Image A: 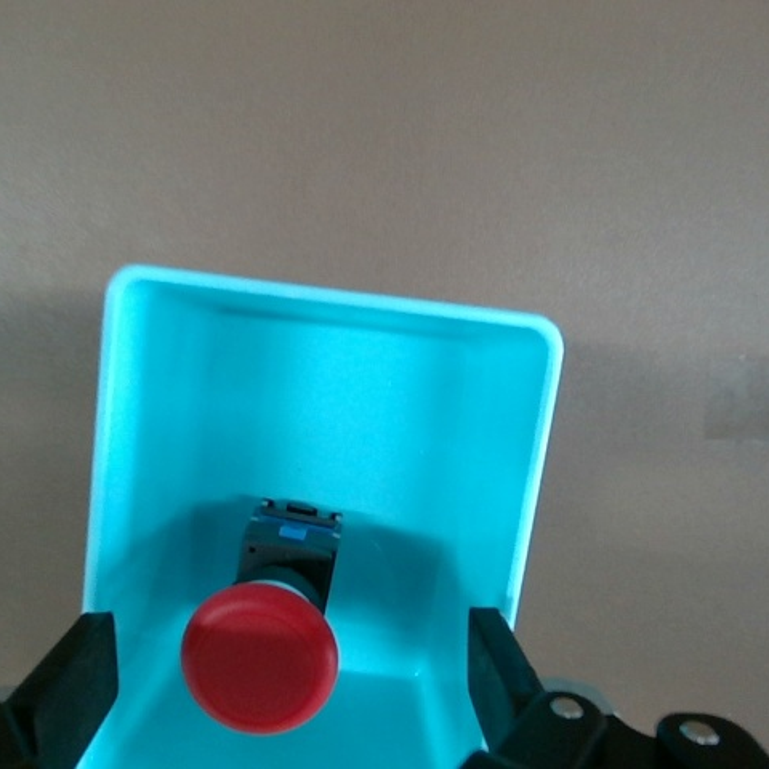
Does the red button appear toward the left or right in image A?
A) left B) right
A) left
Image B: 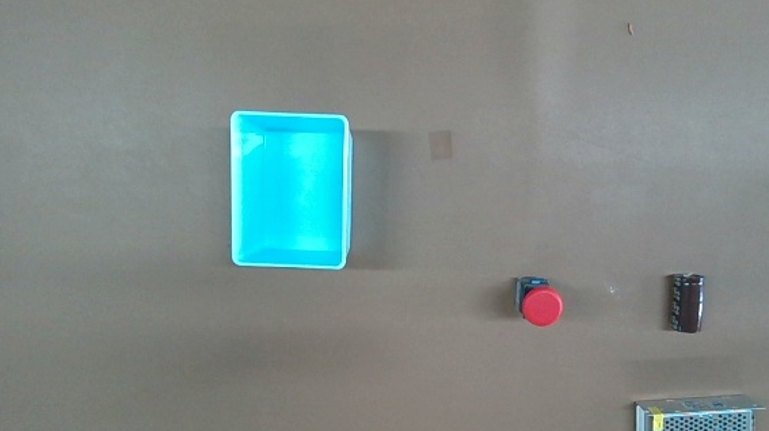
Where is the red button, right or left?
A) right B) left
A) right
